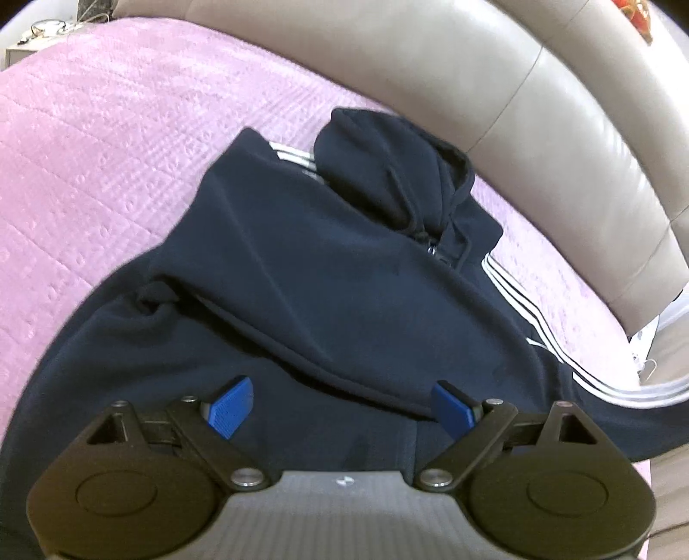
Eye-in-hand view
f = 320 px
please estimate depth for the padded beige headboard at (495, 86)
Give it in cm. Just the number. 45.5
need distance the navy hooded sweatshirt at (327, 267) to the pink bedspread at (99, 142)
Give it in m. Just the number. 0.269
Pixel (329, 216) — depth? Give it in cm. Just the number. 28.8
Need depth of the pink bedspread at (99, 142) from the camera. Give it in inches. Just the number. 8.8
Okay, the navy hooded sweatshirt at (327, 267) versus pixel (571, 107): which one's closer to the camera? navy hooded sweatshirt at (327, 267)
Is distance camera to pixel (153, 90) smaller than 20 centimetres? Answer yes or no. no
